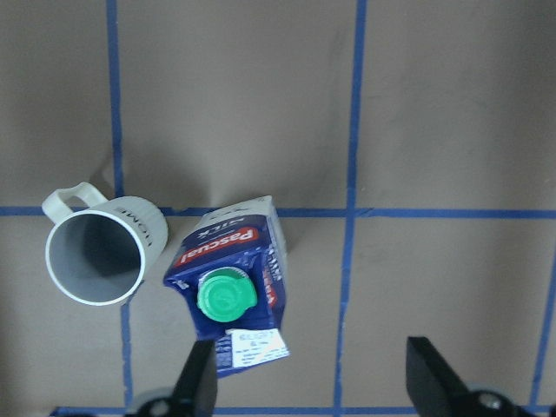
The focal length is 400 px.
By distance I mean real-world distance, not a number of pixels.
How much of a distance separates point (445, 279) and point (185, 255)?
1.014ft

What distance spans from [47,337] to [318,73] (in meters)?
0.417

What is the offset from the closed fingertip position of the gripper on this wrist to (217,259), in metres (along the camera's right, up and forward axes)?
(-0.051, 0.027, 0.089)

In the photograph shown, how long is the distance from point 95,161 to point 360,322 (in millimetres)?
338

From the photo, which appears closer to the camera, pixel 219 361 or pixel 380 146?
pixel 219 361

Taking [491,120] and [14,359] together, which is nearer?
[491,120]

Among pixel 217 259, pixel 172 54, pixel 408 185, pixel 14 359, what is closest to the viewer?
pixel 217 259

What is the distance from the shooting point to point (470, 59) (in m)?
0.405

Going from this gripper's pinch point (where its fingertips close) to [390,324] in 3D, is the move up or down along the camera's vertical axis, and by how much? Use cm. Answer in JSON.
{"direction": "down", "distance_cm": 7.6}

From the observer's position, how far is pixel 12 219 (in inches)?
16.82

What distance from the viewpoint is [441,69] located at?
406 mm

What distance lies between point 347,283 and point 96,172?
29.4 cm

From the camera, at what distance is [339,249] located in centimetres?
44.1

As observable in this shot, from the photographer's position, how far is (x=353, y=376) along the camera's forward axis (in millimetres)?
470

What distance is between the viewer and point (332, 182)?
0.426m

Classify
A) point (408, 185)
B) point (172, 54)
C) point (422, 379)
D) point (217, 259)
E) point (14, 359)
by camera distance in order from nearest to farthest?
point (422, 379)
point (217, 259)
point (172, 54)
point (408, 185)
point (14, 359)

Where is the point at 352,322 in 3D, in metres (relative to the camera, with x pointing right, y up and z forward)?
(0.079, -0.133, 0.458)

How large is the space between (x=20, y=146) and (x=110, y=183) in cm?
9.8

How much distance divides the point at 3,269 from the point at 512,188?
0.560 m

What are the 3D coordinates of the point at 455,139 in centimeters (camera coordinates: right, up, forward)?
(18.1, 7.0, 42.0)

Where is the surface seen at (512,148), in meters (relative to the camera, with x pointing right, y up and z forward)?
(0.242, 0.060, 0.423)

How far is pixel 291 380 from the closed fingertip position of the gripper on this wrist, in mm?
342

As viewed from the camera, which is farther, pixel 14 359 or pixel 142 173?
pixel 14 359

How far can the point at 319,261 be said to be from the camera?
0.443 metres

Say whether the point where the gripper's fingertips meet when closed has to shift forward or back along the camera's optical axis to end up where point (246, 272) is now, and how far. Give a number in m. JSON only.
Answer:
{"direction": "forward", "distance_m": 0.088}

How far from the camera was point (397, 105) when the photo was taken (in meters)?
0.413

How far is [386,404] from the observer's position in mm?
478
